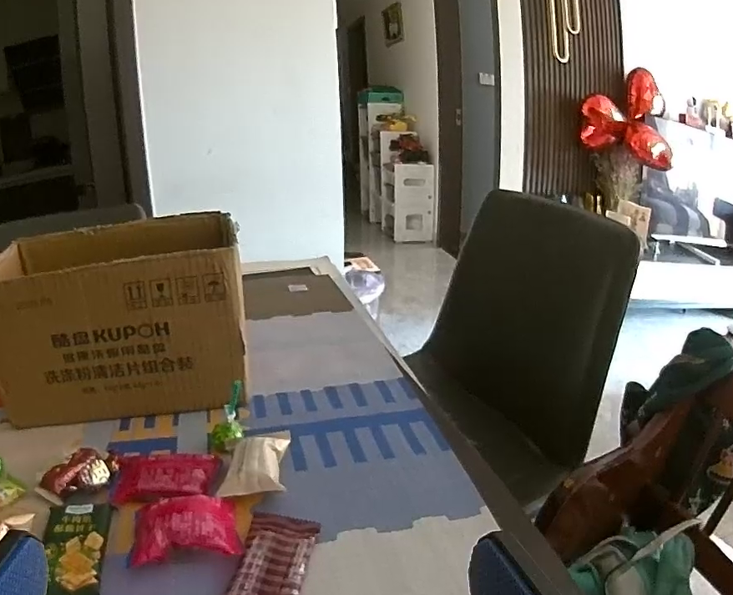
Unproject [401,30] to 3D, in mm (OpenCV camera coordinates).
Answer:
(383, -2220, 3884)

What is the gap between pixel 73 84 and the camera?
58.55 inches

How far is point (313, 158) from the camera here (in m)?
1.552

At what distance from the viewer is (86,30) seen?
1372 millimetres

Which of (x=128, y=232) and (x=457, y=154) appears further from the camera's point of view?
(x=457, y=154)

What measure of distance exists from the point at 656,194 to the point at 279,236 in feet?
7.570

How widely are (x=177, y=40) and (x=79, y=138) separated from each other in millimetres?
550

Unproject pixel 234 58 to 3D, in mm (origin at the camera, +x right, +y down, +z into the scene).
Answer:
(-353, -723, 1385)

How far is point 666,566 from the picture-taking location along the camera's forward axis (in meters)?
0.407

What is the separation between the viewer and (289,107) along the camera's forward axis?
147.9 cm

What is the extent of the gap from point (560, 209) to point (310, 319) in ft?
1.490

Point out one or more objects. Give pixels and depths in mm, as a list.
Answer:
- maroon striped packet [266, 578]: 256 mm
- dark green cracker packet [78, 557]: 248 mm
- beige packet [256, 463]: 331 mm

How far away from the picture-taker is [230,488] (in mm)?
319

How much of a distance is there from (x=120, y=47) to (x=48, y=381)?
1292mm

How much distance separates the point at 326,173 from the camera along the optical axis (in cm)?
157.8

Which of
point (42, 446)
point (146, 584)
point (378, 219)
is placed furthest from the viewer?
point (378, 219)

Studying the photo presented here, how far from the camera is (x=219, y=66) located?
4.528ft

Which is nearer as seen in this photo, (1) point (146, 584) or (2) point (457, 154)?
(1) point (146, 584)
